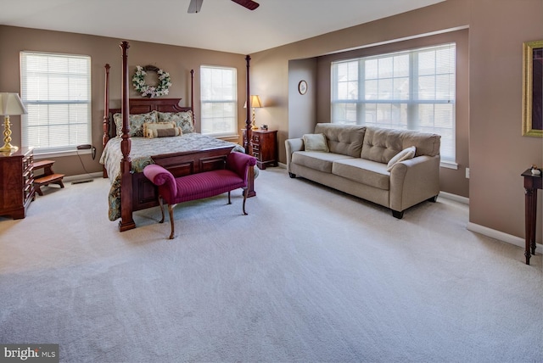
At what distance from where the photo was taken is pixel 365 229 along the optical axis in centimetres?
355

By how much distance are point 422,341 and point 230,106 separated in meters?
6.61

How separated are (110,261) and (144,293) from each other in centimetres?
71

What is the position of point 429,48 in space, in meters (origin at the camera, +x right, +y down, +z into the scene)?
(2.30, -1.93, 4.57)

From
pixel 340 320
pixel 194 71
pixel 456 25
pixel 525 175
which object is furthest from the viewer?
pixel 194 71

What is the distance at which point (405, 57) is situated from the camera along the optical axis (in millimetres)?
4941

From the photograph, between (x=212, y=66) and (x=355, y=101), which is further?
(x=212, y=66)

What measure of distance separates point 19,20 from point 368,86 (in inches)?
224

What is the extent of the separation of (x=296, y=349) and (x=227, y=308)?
591mm

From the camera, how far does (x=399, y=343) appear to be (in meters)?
1.81

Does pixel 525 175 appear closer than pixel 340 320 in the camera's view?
No

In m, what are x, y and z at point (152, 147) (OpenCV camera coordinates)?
(-1.70, -0.49, 4.48)

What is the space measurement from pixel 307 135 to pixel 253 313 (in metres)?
4.13

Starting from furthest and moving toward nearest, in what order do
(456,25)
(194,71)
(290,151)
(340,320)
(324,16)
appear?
(194,71) > (290,151) > (324,16) > (456,25) > (340,320)

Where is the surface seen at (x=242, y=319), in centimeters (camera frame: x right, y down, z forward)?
(-19, 90, 205)

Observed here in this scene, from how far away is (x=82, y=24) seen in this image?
5.19 metres

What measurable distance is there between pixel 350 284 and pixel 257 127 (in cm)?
540

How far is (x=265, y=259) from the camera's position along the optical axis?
287 centimetres

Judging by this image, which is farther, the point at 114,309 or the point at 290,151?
the point at 290,151

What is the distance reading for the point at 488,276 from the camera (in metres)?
2.52

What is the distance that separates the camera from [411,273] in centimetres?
259

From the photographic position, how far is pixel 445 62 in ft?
14.5

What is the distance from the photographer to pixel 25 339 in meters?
1.86
